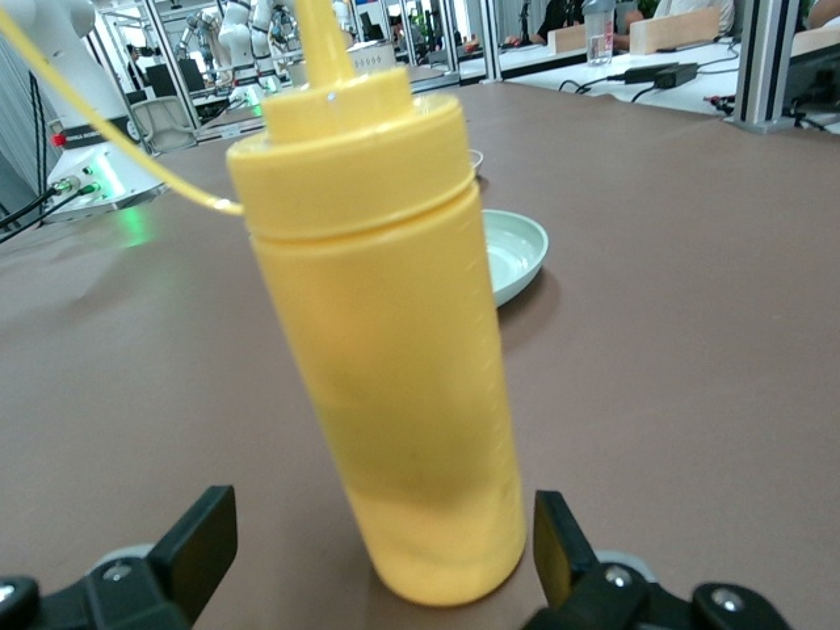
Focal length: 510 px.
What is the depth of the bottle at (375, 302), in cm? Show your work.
Real size ~ 5.7 cm
Endpoints: (281, 322), (490, 279)
Size in the image = sqrt((490 - 281)**2 + (322 - 279)**2) = 213 px
Depth = focal length * real size / size in the image = 510 * 5.7 / 213 = 13.6 cm
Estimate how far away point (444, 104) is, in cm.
12.1
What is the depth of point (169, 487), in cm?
26.6
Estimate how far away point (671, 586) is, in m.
0.175
